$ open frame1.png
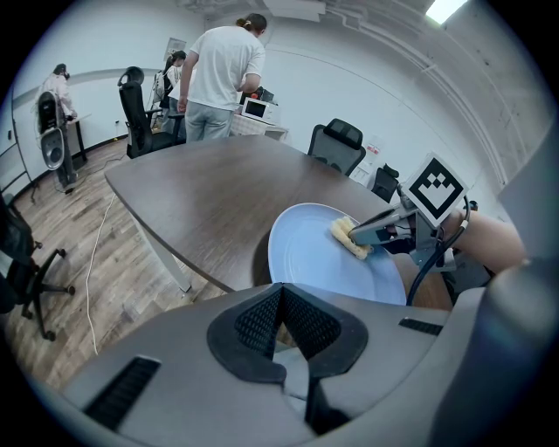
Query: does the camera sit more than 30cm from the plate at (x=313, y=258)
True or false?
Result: False.
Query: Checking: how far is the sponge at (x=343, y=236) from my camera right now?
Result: 22.8cm.
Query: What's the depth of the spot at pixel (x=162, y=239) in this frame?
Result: 13.4cm.
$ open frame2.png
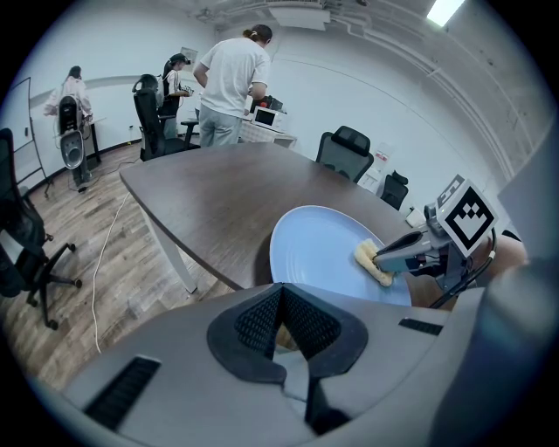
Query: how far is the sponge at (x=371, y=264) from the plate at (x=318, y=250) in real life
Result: 9.4cm.
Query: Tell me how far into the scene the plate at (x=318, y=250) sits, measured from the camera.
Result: 21.1cm.
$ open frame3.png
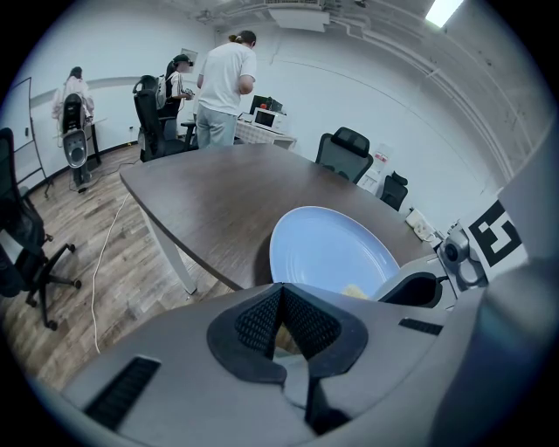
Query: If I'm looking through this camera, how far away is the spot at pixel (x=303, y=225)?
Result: 23.7cm.
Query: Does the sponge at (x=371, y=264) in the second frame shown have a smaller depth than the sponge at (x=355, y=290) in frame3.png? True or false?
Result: False.
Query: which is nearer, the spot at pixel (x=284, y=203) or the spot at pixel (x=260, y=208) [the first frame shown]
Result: The spot at pixel (x=260, y=208).
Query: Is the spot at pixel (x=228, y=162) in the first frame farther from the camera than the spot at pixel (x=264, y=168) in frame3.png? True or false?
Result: False.
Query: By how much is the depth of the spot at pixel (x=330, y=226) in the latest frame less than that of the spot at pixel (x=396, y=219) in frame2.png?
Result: 28.5cm.
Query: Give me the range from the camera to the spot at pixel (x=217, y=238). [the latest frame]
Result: 17.5cm.
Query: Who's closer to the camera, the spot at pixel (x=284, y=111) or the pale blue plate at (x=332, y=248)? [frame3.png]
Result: The pale blue plate at (x=332, y=248).
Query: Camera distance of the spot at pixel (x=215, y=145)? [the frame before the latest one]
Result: 97.8cm.
